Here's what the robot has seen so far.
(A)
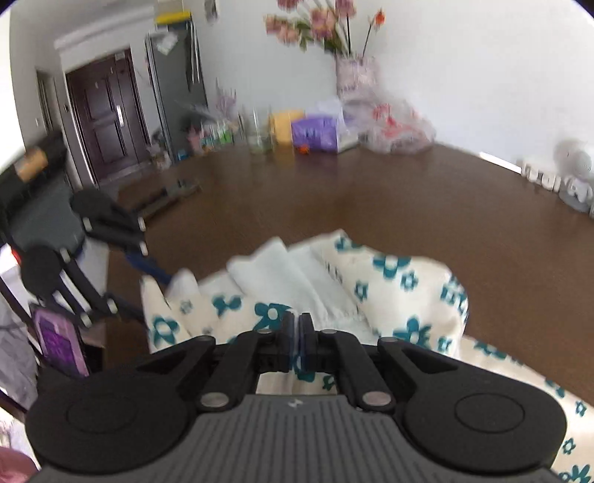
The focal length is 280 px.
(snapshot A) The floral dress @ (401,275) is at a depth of 194 mm.
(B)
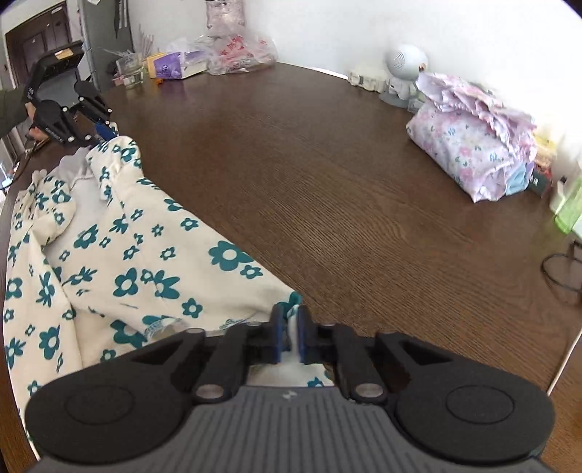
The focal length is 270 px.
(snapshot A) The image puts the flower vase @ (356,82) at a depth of 696 mm.
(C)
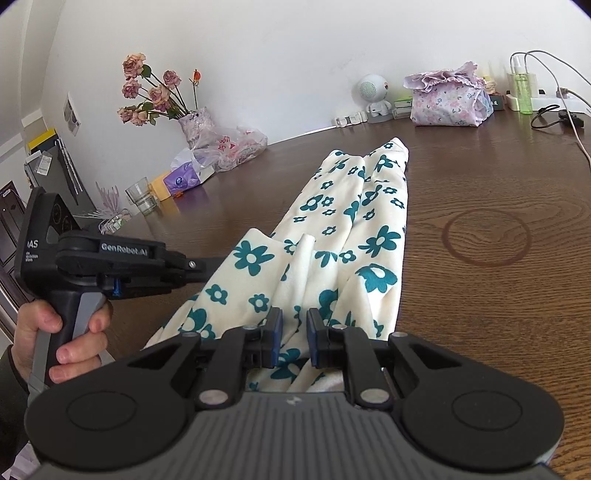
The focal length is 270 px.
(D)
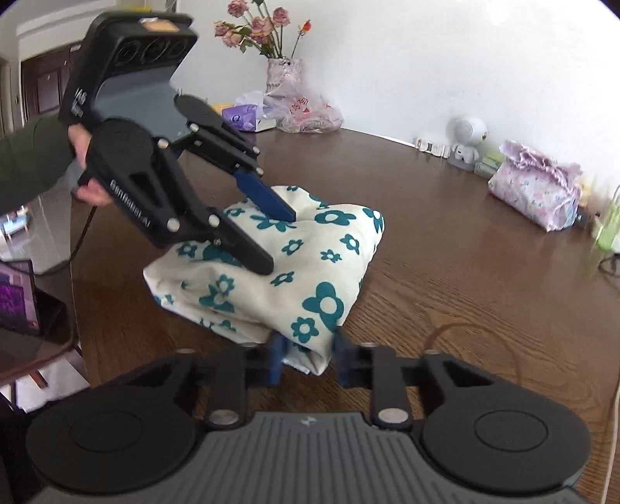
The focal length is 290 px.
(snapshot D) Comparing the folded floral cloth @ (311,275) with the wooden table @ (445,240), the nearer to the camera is the folded floral cloth.
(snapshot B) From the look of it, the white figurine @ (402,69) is 395 mm from the camera.
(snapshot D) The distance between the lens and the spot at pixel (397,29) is 590 mm.
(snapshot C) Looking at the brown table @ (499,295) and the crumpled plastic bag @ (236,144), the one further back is the crumpled plastic bag.
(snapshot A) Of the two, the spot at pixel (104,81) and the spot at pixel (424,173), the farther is the spot at pixel (104,81).
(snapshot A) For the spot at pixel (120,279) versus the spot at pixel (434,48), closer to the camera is the spot at pixel (120,279).
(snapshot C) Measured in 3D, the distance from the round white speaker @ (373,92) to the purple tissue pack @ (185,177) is 593 mm.
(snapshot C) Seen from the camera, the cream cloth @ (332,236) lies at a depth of 233 mm.
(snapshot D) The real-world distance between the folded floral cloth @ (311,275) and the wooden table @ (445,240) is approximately 202 mm.
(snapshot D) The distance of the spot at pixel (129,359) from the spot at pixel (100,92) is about 173 mm.
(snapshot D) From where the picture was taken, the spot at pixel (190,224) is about 153 mm away.
